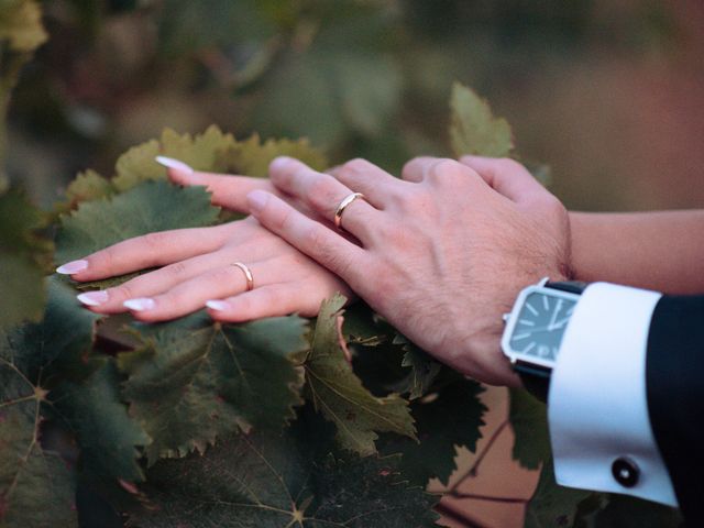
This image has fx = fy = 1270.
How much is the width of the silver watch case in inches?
The silver watch case: about 1.2 in.

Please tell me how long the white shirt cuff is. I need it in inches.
I make the white shirt cuff about 3.8 in.

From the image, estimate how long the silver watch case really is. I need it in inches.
Roughly 1.7 in at its longest.

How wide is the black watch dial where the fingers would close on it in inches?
Somewhere near 1.3 in.

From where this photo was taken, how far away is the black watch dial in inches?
The black watch dial sits about 23.8 in away.

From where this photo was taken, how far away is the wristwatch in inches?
Around 23.7 in.

